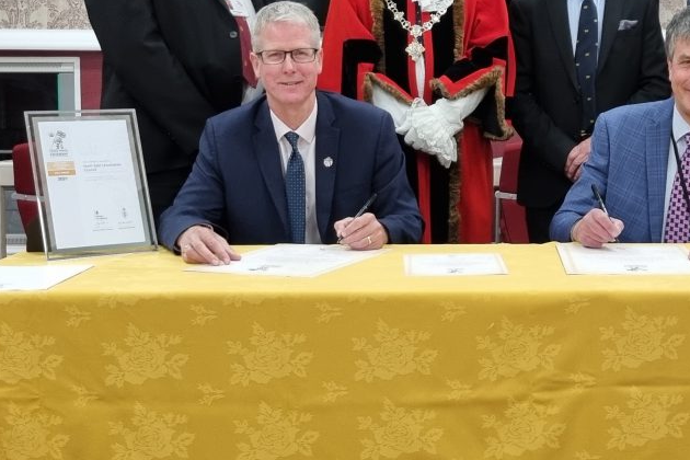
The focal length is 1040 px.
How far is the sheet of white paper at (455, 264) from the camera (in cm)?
189.2
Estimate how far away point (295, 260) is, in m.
1.936
